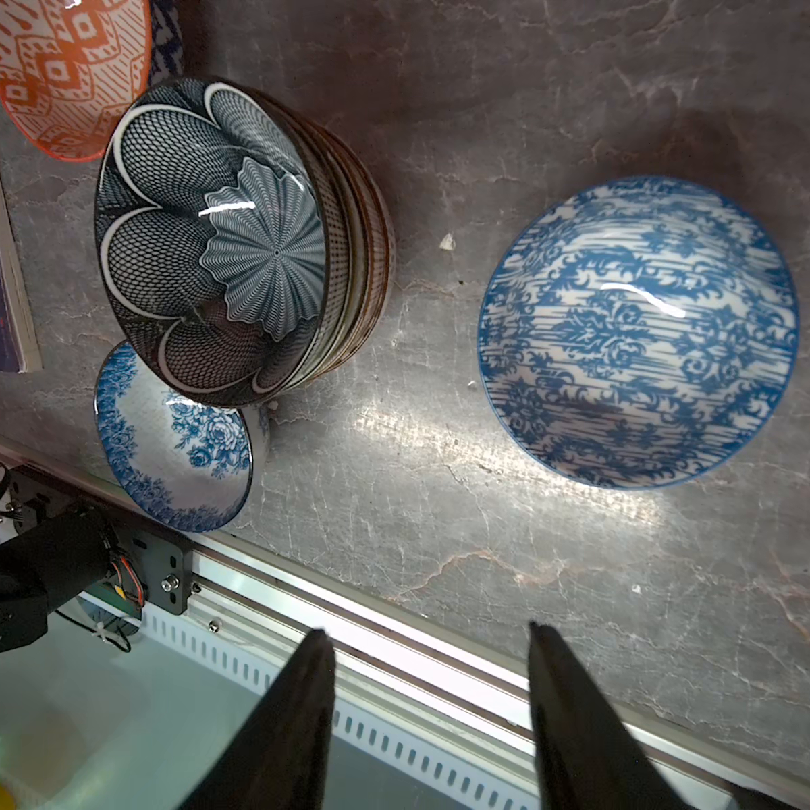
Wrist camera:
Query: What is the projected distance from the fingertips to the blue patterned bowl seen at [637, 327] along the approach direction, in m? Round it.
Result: Approximately 0.15 m.
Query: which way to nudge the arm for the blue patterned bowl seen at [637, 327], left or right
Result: Right.
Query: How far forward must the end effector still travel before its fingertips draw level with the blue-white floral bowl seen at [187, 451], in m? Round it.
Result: Approximately 0.21 m.
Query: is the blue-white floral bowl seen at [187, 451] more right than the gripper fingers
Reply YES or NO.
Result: NO.
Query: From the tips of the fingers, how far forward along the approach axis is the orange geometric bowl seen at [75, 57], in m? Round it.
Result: Approximately 0.26 m.
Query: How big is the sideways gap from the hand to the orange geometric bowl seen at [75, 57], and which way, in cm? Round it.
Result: 21 cm to the left.
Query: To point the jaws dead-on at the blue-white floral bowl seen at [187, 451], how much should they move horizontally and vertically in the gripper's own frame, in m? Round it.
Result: 0.17 m to the left, 0.09 m down.
